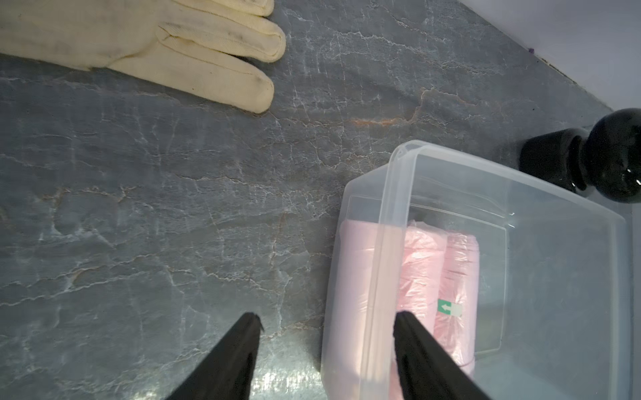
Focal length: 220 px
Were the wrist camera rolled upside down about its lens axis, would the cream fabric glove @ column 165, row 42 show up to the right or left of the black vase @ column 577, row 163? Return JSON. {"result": "right"}
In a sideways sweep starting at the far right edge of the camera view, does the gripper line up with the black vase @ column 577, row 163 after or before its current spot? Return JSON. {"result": "before"}
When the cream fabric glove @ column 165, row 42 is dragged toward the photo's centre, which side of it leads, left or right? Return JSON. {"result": "right"}
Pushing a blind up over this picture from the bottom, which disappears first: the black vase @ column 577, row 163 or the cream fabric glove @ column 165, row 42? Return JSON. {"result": "the black vase"}
